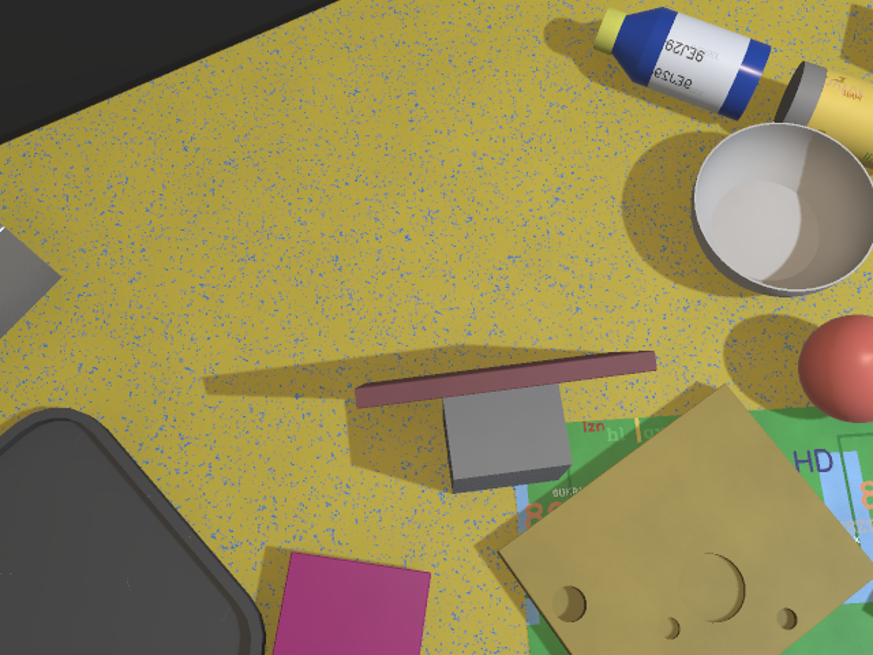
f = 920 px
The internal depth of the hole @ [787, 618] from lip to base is 0.5 centimetres.
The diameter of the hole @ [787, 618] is 1.2 centimetres.
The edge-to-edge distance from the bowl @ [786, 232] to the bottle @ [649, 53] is 1.8 centimetres.
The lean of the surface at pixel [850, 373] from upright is 55°.
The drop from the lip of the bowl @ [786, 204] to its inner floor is 4.1 centimetres.
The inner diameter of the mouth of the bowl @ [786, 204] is 11.5 centimetres.
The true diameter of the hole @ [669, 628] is 1.2 centimetres.
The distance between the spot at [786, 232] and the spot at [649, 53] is 15.3 centimetres.
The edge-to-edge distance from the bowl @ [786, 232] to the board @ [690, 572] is 6.2 centimetres.
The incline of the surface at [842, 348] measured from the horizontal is 37°.
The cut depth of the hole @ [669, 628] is 0.4 centimetres.
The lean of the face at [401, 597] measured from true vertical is 90°.
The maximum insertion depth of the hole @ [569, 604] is 1.1 centimetres.
